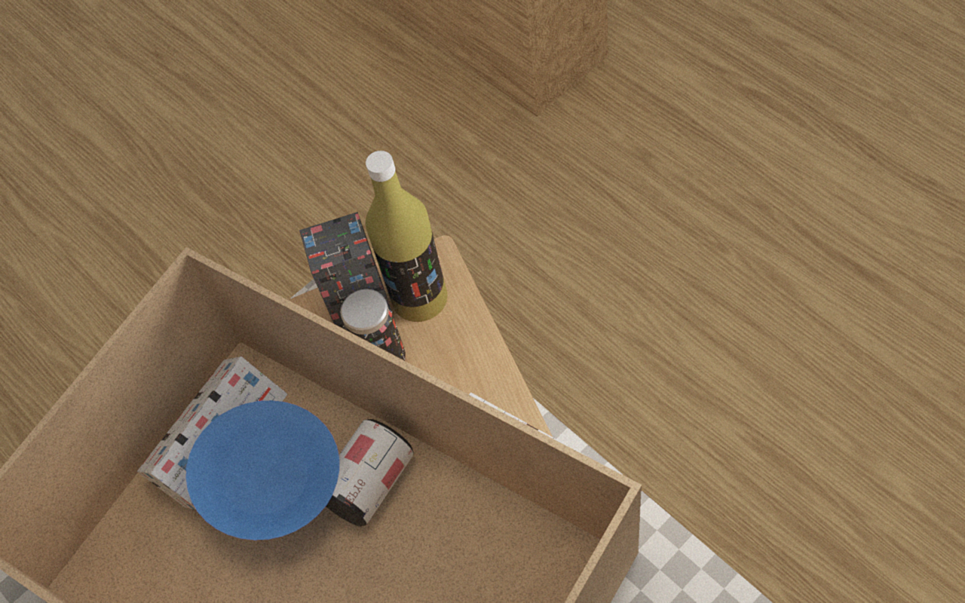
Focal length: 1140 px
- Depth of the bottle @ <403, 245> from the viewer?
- 4.4 ft.
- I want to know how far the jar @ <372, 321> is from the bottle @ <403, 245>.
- 0.3 ft.
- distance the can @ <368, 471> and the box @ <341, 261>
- 0.8 ft.
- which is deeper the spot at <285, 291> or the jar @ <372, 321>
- The spot at <285, 291>.
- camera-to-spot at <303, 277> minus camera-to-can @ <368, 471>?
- 3.7 ft.
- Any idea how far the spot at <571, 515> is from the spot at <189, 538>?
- 1.5 ft.
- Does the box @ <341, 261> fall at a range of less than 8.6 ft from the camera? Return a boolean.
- True
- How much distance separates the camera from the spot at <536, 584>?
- 4.3 ft.
